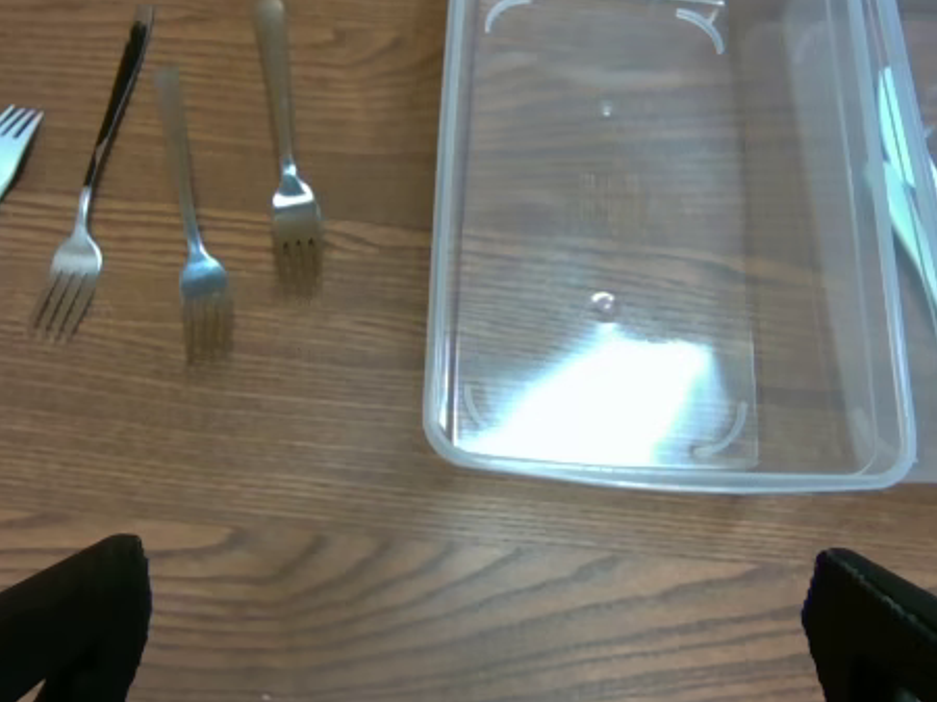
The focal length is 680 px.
[request] In the wrist camera image, what side-to-side and up-down translation aligns the tool tip with the metal handle seen at (267, 13), in millimetres?
[reply] Left by 125 mm, up by 66 mm
[request] fingertips to the metal fork seen at (73, 269) under 700 mm? Reply YES or NO.
[reply] YES
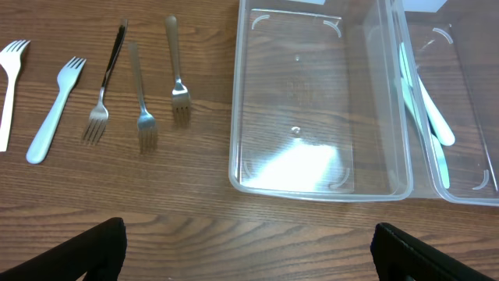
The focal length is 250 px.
[request] In the wrist camera image, what side-to-side and up-down translation aligns the tool tip with the metal handle seen at (170, 22), in millimetres?
[reply] Left by 125 mm, up by 66 mm
[request] fingertips to the metal fork seen at (181, 97) under 400 mm? Reply YES or NO.
[reply] YES
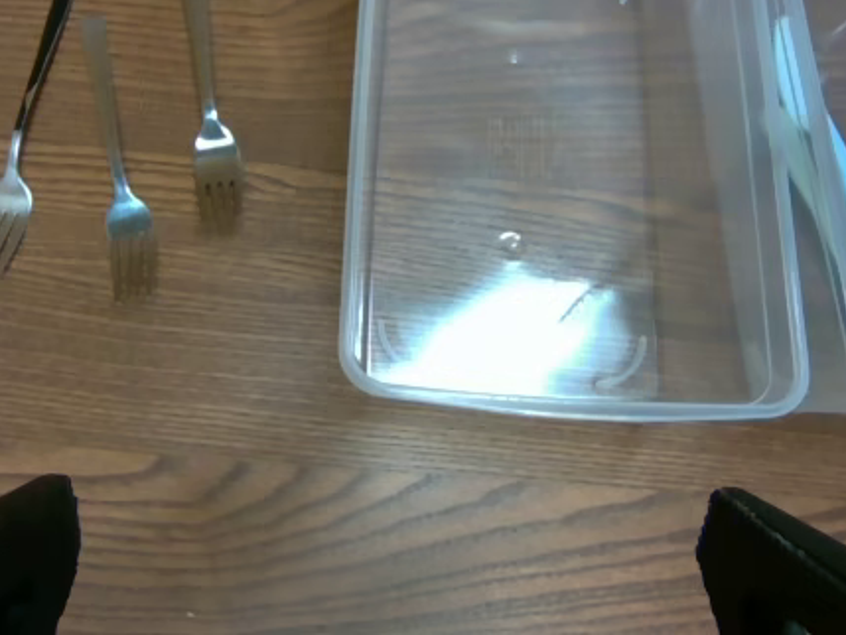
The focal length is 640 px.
[request] fingertips to the metal fork seen at (129, 223) under 130 mm? Reply YES or NO.
[reply] NO
